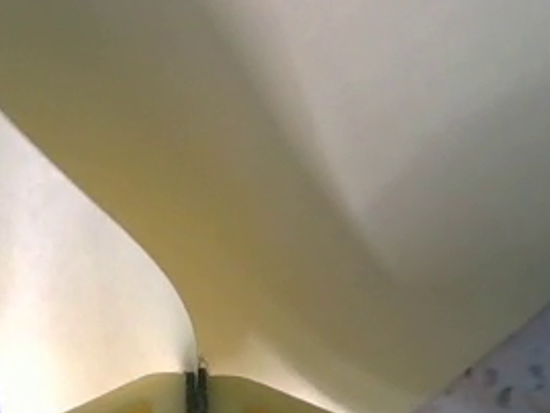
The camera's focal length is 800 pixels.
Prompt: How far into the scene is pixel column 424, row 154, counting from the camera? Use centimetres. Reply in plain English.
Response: Pixel column 424, row 154 lies at roughly 8.7 centimetres from the camera.

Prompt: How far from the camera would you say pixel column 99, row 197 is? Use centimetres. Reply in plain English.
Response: The distance between the lens and pixel column 99, row 197 is 10.3 centimetres.

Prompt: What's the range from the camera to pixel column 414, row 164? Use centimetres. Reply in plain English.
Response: The depth of pixel column 414, row 164 is 8.8 centimetres.

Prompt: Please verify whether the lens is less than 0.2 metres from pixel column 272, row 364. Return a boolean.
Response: true

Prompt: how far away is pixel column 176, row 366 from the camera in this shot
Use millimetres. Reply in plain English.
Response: From the viewpoint of this photo, pixel column 176, row 366 is 96 millimetres away.

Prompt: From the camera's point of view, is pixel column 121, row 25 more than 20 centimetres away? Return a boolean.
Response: false

